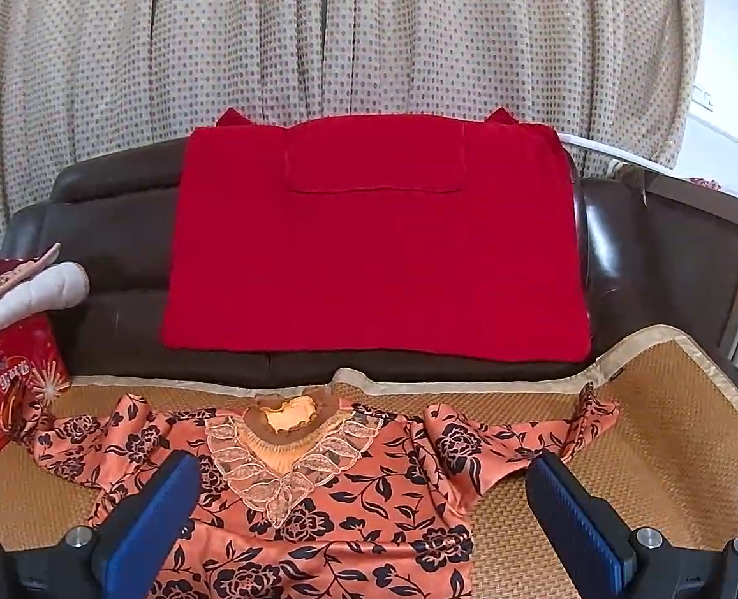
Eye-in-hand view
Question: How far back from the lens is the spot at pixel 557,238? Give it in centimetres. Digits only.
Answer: 79.1

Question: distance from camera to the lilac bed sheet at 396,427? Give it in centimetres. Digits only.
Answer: not in the image

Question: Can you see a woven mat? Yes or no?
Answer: yes

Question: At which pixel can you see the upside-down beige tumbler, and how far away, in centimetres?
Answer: upside-down beige tumbler not visible

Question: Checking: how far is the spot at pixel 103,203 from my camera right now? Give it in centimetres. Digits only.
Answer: 78.3

